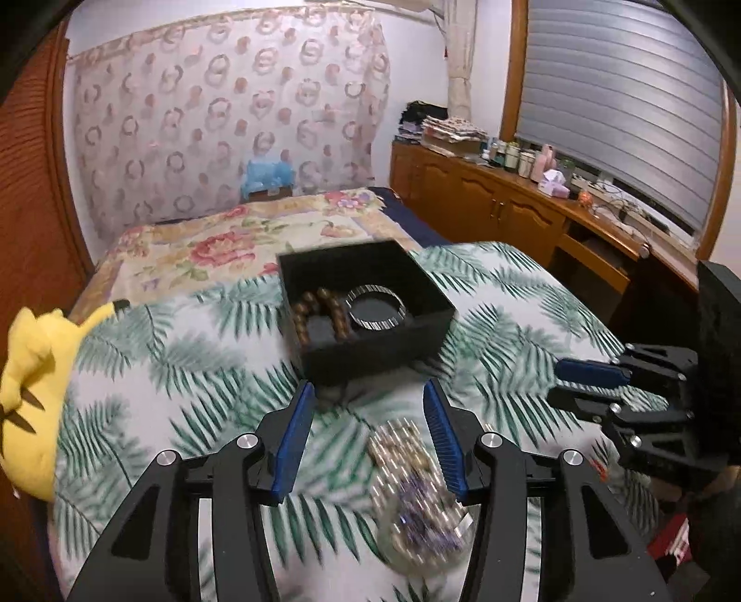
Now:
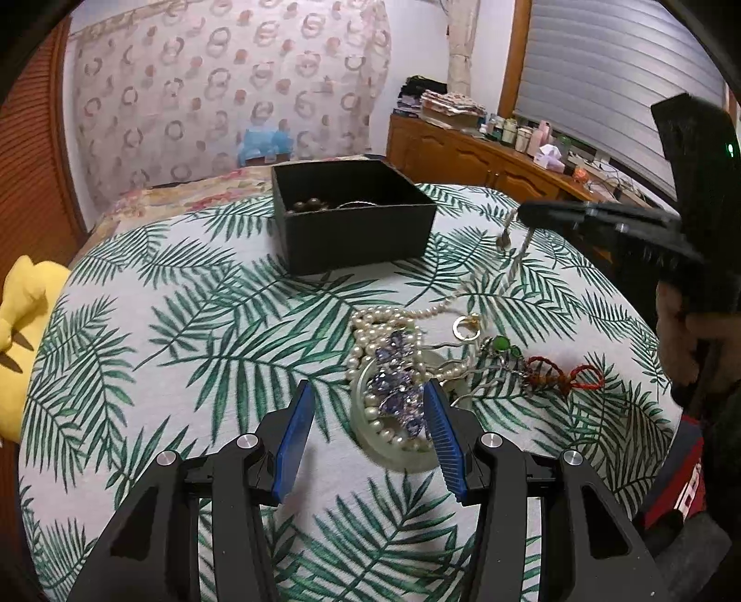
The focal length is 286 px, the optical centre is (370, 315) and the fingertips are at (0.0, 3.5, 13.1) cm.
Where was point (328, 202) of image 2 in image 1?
[337, 292]
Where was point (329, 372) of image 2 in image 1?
[355, 500]
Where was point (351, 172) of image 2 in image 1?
[361, 254]
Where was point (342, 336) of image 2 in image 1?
[365, 464]
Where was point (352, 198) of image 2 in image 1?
[362, 283]
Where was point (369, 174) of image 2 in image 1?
[380, 258]
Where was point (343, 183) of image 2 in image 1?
[352, 269]
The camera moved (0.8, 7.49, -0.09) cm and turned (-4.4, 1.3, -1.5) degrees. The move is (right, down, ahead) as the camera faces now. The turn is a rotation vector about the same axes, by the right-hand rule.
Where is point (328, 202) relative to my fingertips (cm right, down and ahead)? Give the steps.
Same point in image 1: (337, 292)
Lens distortion: too large to triangulate
Depth ~ 30.3 cm
Right of the camera ~ -4.8 cm
Down from the camera ~ -12.8 cm
Offset = (right, down, depth) - fingertips = (-4.8, -12.8, 30.3) - (0.0, 3.5, 13.1) = (-4.8, -16.3, 17.2) cm
If I closed now, would that point be between the fingertips? no
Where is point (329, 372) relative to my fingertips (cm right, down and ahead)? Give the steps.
Same point in image 1: (355, 500)
Lens distortion: too large to triangulate
Depth ~ 17.0 cm
Right of the camera = (x - centre x) * depth / focal length = (329 - 370) * 17.0 / 286 = -2.4 cm
Down from the camera = (y - centre y) * depth / focal length = (372 - 315) * 17.0 / 286 = 3.4 cm
Offset = (right, down, depth) - fingertips = (-2.4, 3.4, 17.0) - (0.0, 3.5, 13.1) = (-2.4, -0.1, 3.9) cm
If I closed now, would that point be between the fingertips? no
